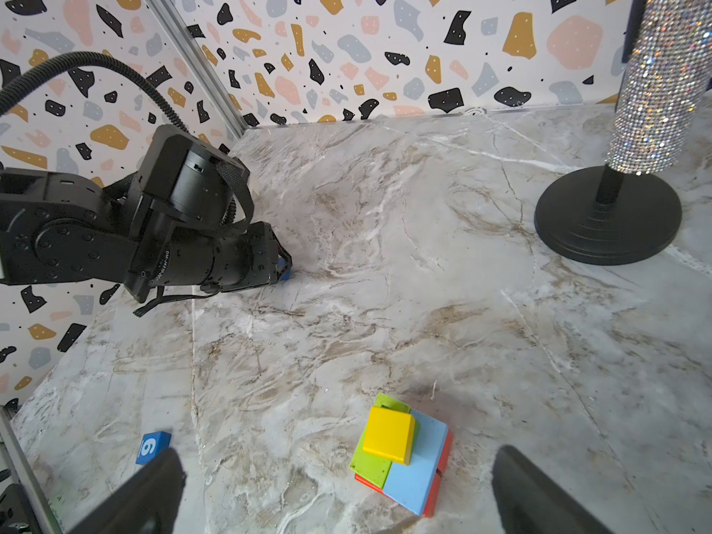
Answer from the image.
- Considering only down and up in the image, which one backs the gripper off from the glittery microphone at (658, 98)?
- down
- Reply with right or left: which side of the glittery microphone at (658, 98) is the tower at (402, 453) on in the image?
- left
- would the gripper's fingertips end up beyond the glittery microphone at (658, 98) after going 40 centimetres forward?
- yes
